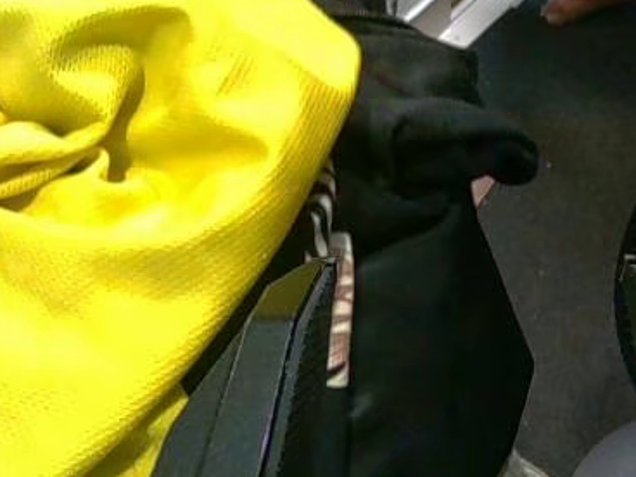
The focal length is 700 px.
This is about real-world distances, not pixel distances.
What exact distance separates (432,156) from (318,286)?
0.521ft

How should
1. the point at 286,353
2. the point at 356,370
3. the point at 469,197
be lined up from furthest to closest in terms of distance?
the point at 469,197 > the point at 356,370 > the point at 286,353

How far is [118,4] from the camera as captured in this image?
0.598 ft

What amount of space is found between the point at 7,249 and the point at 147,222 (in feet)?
0.100

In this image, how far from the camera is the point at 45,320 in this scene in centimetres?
16.0

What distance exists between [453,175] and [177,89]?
0.114m

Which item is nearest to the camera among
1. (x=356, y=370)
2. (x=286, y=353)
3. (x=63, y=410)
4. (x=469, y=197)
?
(x=286, y=353)

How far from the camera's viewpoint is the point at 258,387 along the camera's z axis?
0.267 feet

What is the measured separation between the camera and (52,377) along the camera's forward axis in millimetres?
154

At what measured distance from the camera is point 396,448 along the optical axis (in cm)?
20.7

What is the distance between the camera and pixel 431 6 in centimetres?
114.0

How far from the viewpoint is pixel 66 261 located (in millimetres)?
159

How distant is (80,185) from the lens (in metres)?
0.177

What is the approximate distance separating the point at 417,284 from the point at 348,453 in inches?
2.52

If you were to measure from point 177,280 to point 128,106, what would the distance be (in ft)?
0.187

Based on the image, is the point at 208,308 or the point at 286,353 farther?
the point at 208,308

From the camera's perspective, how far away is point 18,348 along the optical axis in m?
0.159

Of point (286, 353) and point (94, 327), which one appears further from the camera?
point (94, 327)

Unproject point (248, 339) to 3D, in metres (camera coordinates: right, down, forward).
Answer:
(-0.008, 0.012, 0.088)

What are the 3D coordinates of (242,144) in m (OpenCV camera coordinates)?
(-0.018, -0.023, 0.173)

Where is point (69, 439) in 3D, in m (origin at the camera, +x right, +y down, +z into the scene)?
(-0.048, 0.039, 0.147)

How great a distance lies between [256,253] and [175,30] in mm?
68

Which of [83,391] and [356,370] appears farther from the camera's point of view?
[356,370]
